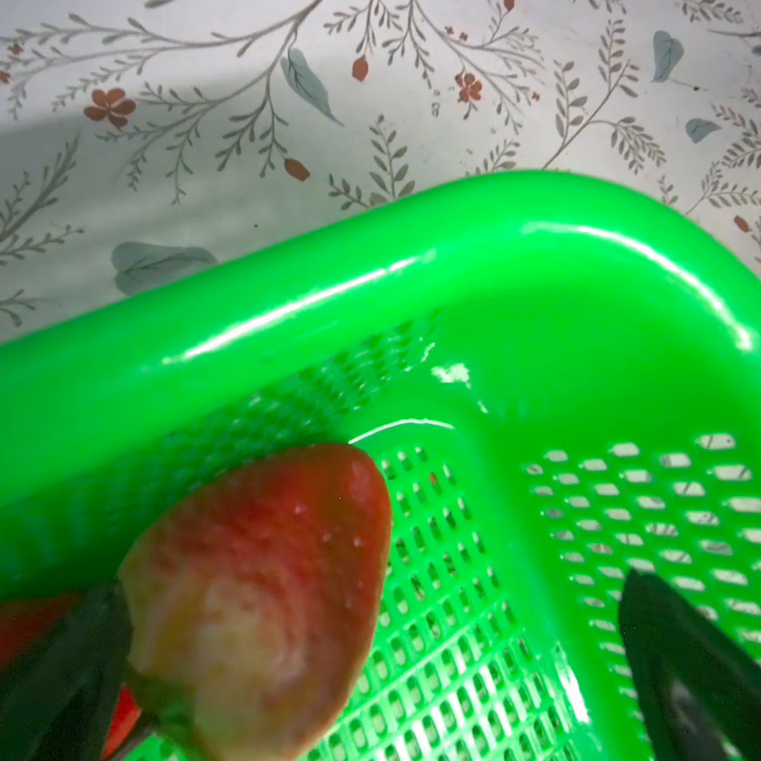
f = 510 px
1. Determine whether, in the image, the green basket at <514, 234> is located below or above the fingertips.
Above
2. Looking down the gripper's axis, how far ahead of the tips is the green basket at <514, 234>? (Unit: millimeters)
Approximately 27 millimeters
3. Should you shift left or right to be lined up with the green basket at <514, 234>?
Right
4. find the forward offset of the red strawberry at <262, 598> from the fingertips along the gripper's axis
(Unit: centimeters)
Approximately 0.9 centimeters
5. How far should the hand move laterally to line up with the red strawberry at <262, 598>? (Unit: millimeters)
Left 23 millimeters
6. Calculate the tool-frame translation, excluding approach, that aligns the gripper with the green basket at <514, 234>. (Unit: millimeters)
Right 26 millimeters, up 59 millimeters
